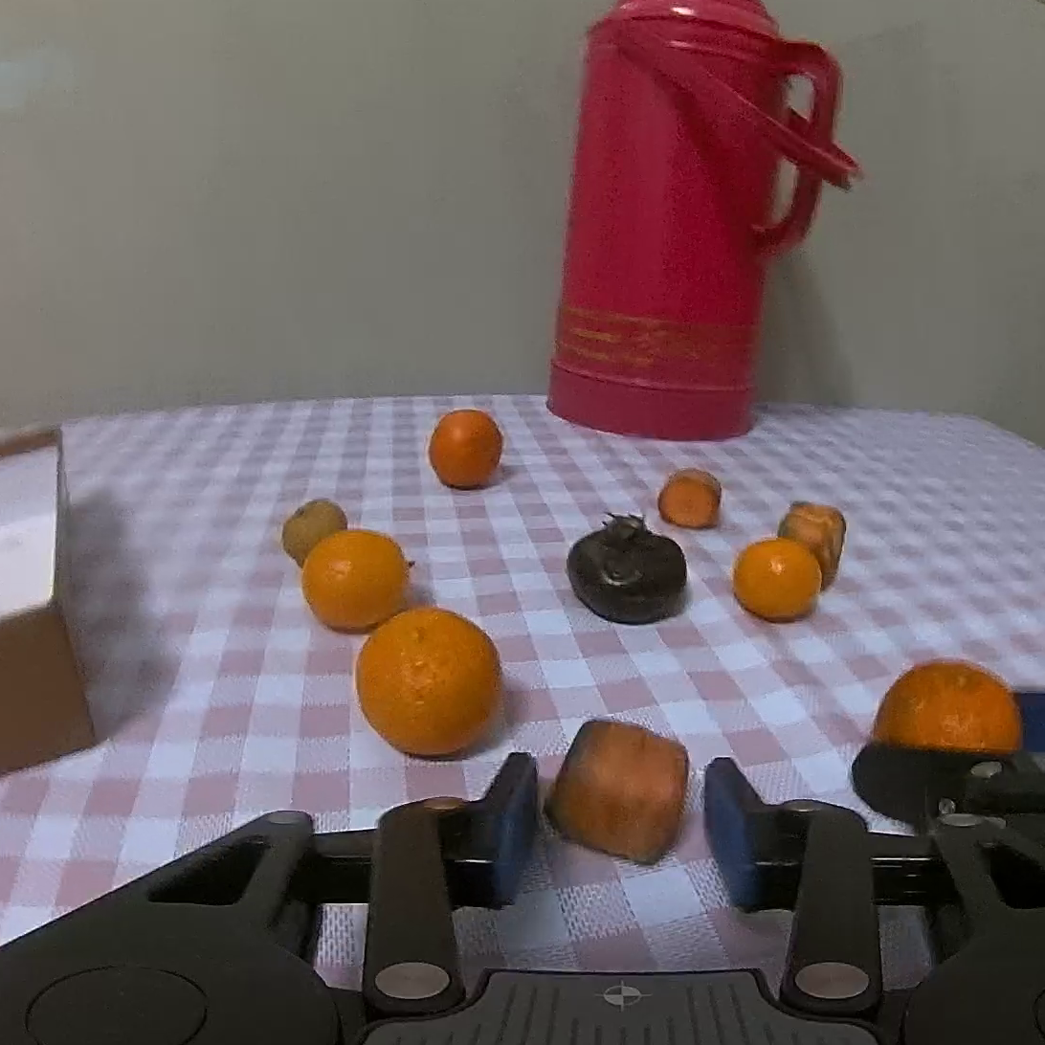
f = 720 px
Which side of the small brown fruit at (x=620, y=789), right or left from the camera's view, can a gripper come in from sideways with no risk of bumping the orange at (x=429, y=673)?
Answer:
Right.
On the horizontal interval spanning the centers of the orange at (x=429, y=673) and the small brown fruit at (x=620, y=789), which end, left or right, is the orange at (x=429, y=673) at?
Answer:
Left.
